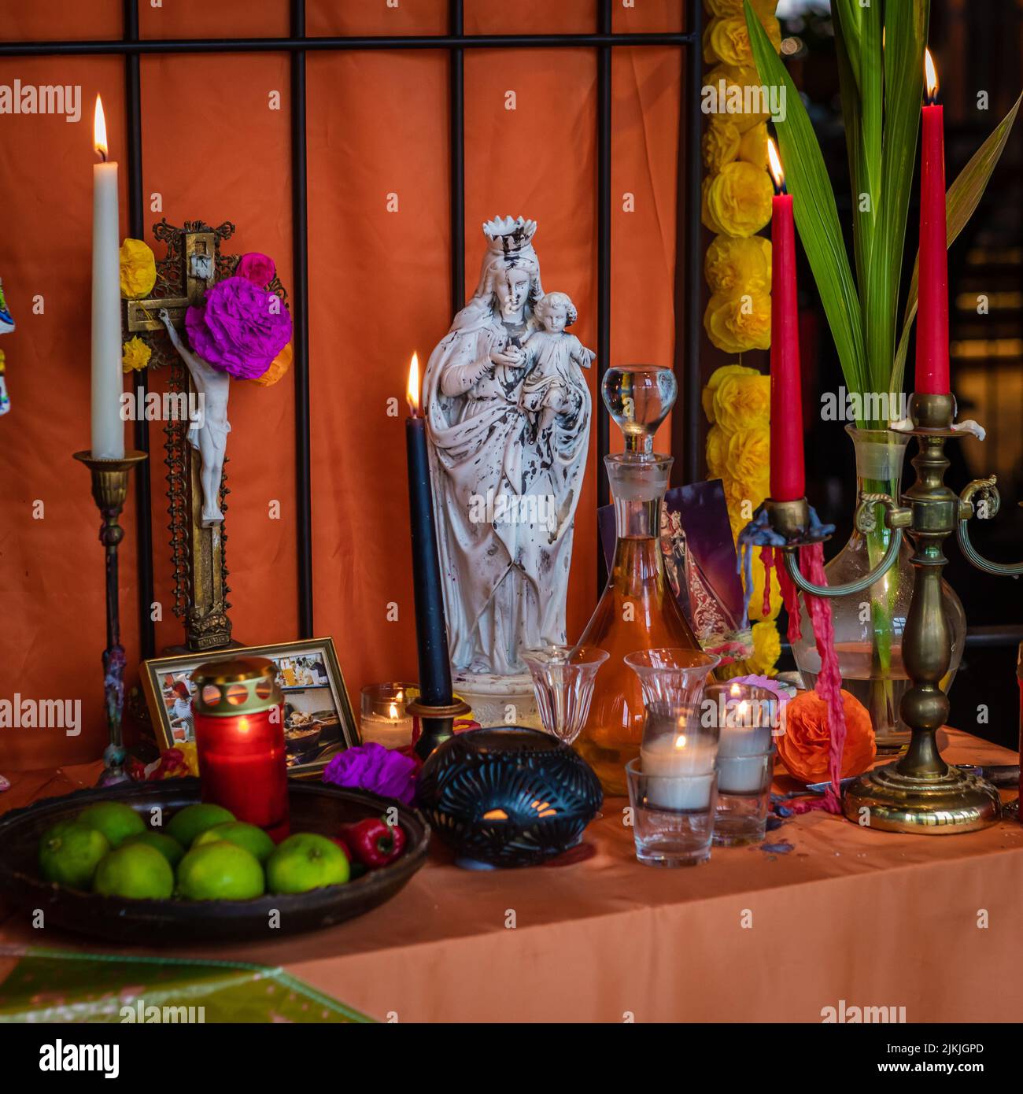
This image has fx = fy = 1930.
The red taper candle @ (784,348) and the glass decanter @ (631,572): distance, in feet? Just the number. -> 0.9
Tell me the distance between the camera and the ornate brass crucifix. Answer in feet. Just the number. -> 5.5
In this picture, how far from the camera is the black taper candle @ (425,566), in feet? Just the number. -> 4.6
